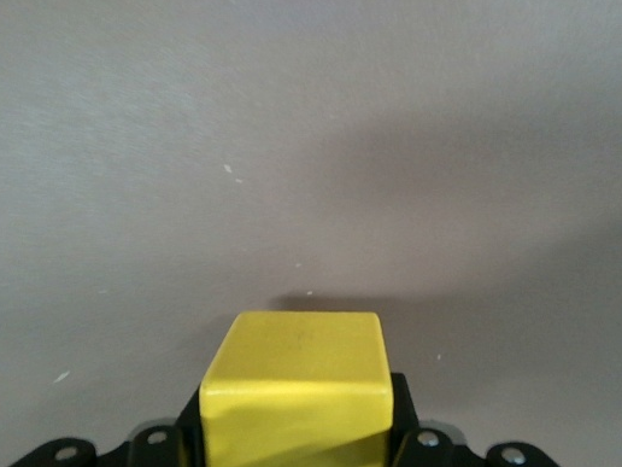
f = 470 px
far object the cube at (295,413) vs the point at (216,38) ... the point at (216,38)
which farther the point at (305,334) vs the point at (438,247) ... the point at (438,247)
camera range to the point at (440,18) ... 16 centimeters
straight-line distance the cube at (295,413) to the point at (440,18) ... 14 centimeters
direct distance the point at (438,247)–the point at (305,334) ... 6 centimeters
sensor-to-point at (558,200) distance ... 17 centimeters
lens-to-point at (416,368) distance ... 19 centimeters
